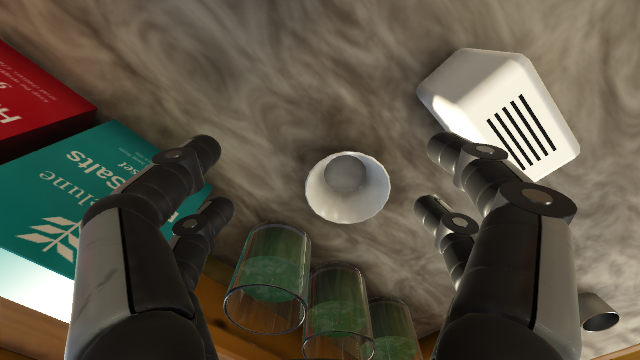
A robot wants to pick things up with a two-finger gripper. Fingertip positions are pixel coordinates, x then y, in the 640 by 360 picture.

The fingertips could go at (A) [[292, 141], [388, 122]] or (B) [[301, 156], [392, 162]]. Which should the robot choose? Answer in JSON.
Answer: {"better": "B", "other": "slips"}

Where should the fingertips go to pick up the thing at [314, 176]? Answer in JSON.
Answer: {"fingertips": [[302, 180], [388, 168]]}

